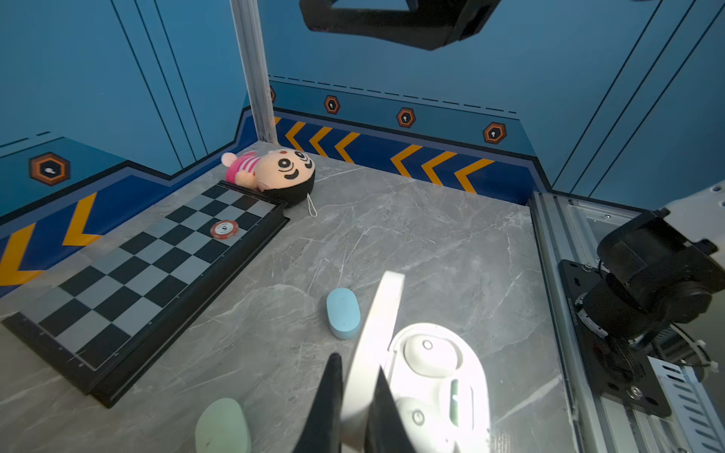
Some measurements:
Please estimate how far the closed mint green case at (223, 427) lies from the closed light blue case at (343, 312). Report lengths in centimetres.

about 15.3 cm

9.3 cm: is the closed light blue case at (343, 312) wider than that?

no

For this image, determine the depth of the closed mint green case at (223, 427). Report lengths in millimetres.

about 230 mm

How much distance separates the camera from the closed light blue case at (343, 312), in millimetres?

about 317 mm

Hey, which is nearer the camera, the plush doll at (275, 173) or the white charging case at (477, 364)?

the white charging case

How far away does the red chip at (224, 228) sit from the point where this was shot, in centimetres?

about 39.8 cm

